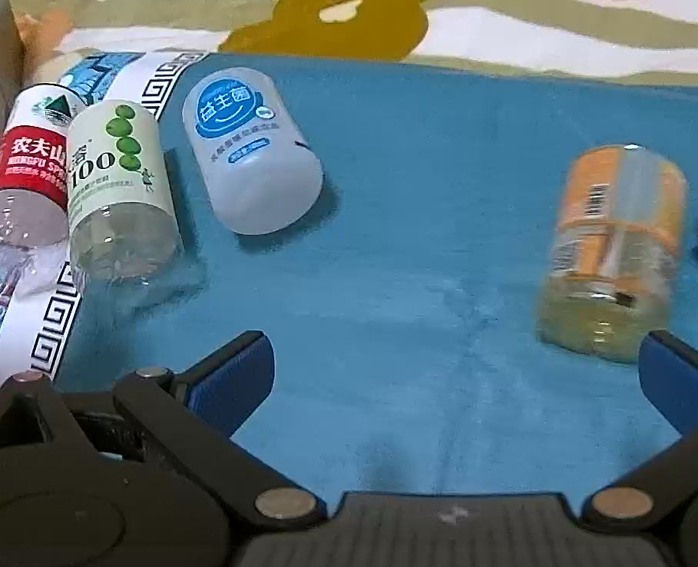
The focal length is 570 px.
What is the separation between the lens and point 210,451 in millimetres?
75

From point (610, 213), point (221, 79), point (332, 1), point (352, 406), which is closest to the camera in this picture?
point (610, 213)

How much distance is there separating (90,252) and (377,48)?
1.329ft

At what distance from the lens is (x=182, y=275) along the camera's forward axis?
1.011 ft

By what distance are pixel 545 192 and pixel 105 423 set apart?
0.252 m

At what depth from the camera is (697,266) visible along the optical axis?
24.6 cm

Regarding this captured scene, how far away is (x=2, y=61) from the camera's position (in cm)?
63.8

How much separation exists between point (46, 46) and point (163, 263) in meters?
0.715

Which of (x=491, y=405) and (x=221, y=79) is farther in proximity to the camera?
(x=221, y=79)

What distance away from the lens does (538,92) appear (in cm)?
31.4

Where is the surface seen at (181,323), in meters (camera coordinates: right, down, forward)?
(-0.089, 0.023, 0.297)

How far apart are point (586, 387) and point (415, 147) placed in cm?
16.0

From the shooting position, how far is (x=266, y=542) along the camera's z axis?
5.6 cm

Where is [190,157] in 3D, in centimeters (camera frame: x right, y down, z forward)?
(-10.0, -7.4, 34.1)

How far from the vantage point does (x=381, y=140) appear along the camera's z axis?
319mm

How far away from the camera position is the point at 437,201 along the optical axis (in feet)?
0.967

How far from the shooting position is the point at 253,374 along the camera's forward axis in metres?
0.126

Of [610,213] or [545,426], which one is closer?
[610,213]

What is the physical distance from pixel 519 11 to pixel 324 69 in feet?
0.971

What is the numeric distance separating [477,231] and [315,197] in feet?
0.277

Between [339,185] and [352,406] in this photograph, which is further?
[339,185]

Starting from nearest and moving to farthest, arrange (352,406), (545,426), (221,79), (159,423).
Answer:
(159,423) < (545,426) < (352,406) < (221,79)

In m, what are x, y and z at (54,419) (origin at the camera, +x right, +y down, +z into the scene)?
(-0.046, 0.022, 0.079)
